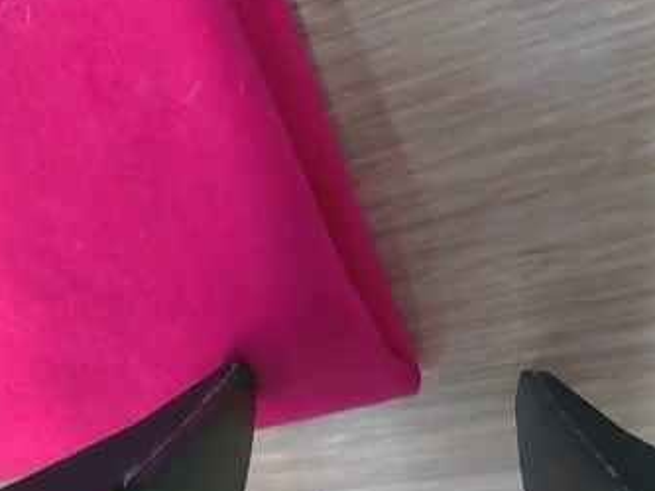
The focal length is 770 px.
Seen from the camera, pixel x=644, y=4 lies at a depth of 13 centimeters.
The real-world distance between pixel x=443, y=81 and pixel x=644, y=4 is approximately 4 centimeters.
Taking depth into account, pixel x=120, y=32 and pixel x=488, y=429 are 10 centimeters apart.
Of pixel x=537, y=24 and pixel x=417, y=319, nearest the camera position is pixel x=537, y=24.
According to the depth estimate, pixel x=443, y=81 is 14 centimeters from the camera.
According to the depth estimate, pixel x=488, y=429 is 15 centimeters from the camera.
